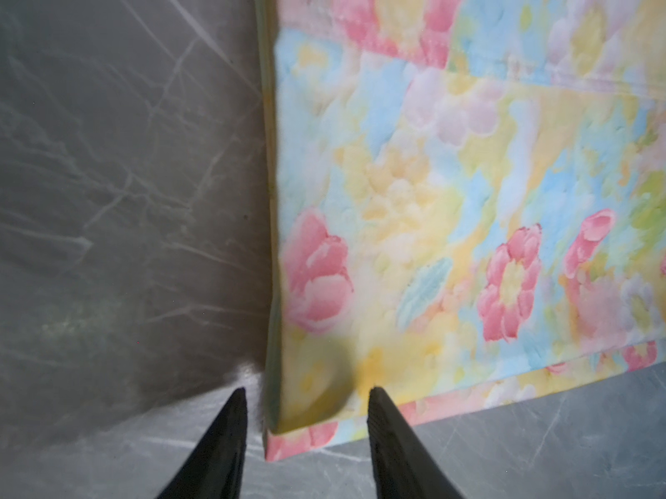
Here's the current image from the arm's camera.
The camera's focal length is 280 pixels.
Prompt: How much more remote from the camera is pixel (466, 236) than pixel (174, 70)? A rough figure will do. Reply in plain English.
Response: Behind pixel (174, 70), at a greater camera distance, sits pixel (466, 236), by 4 cm.

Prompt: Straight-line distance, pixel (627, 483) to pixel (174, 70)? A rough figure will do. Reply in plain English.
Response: The straight-line distance between pixel (627, 483) and pixel (174, 70) is 46 cm.

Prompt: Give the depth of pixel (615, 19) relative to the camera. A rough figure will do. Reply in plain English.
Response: The depth at pixel (615, 19) is 13 cm.

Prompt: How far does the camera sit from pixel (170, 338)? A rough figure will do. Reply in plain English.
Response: In camera coordinates, pixel (170, 338) has a depth of 9 cm.

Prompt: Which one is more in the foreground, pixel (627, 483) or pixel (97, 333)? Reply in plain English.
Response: From the camera's viewpoint, the closer of pixel (627, 483) and pixel (97, 333) is pixel (97, 333).

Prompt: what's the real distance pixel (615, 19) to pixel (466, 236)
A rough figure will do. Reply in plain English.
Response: A string stretched from pixel (615, 19) to pixel (466, 236) would measure 11 cm.

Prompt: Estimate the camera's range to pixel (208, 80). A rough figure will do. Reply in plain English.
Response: Looking through the camera, pixel (208, 80) is about 8 cm away.

